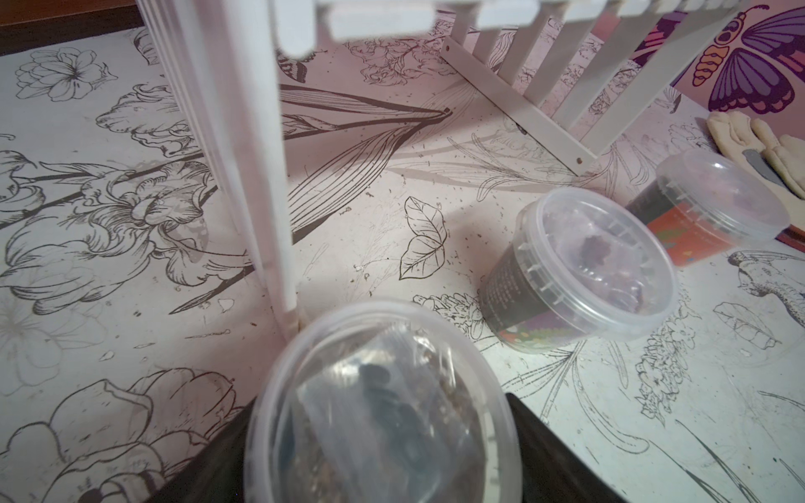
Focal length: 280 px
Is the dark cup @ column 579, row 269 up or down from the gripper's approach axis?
Go up.
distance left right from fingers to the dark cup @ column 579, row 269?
Around 8.1cm right.
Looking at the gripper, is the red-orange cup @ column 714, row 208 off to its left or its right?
Right, as far as I can tell.
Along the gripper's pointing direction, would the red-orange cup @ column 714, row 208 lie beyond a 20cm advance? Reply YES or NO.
NO.
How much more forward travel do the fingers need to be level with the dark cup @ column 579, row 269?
Still 4.1cm.
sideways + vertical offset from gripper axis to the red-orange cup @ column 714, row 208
The gripper should go 19.1cm right and 3.2cm up.
